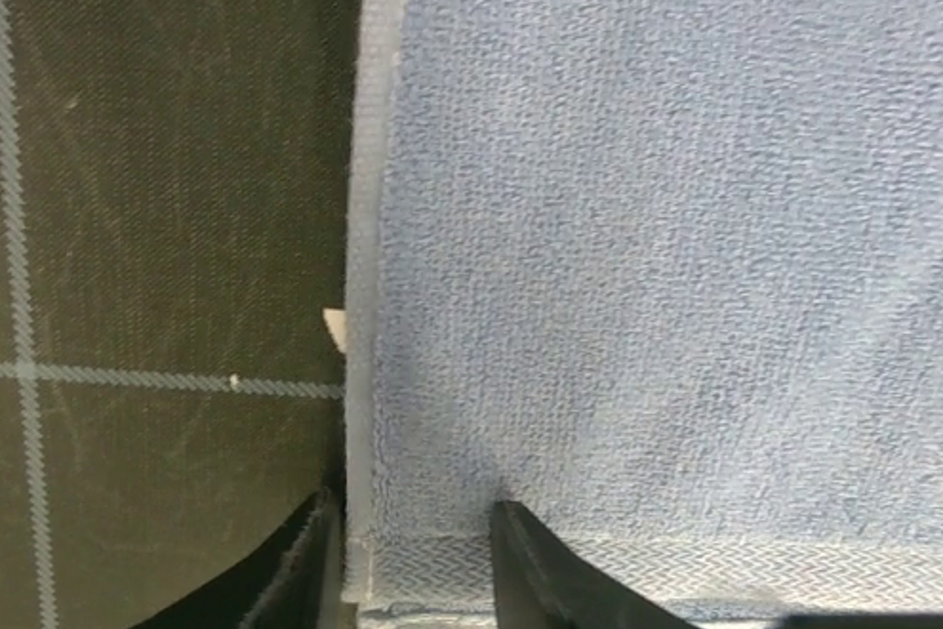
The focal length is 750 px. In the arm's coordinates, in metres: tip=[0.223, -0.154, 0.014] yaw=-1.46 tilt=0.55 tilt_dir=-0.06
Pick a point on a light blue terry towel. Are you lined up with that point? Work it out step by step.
Light blue terry towel: at (694, 286)
Where the gripper would land: (414, 515)
Offset right in the picture ~ 0.052 m
Offset up in the picture ~ 0.045 m
Picture right, in the arm's axes = (cos(yaw), sin(yaw)) = (cos(-1.46), sin(-1.46)) = (0.111, -0.994)
Picture up, in the arm's axes = (-sin(yaw), cos(yaw)) = (0.994, 0.111)
Move = offset right * picture right + offset up * picture up = 0.052 * (0.111, -0.994) + 0.045 * (0.994, 0.111) = (0.051, -0.047) m
Target = tip + move = (0.223, -0.154) + (0.051, -0.047) = (0.274, -0.201) m
Distance to move = sqrt(0.051**2 + (-0.047)**2) = 0.069 m
Lined up (within 0.02 m)? 0.069 >= 0.02, so no
